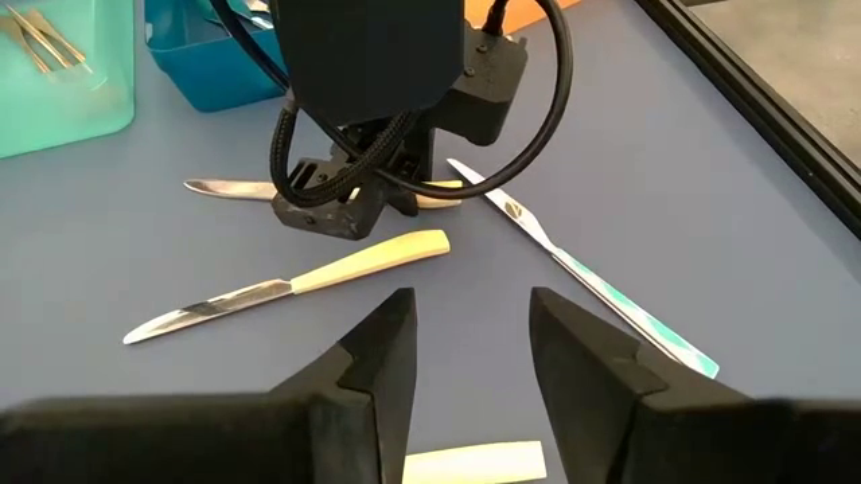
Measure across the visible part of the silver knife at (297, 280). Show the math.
Real span ≈ 20.9 cm
Edge pixels: (138, 326), (445, 238)
Span in the image = √((445 - 138)² + (326 - 238)²) = 319 px
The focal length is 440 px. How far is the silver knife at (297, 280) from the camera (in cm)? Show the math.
Depth = focal length · real span / span in the image = 440 · 20.9 / 319 = 28.8 cm
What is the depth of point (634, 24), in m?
0.453
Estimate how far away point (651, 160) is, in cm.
35.5
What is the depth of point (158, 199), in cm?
33.6
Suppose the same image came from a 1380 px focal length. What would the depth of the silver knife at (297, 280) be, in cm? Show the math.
Depth = focal length · real span / span in the image = 1380 · 20.9 / 319 = 90.4 cm
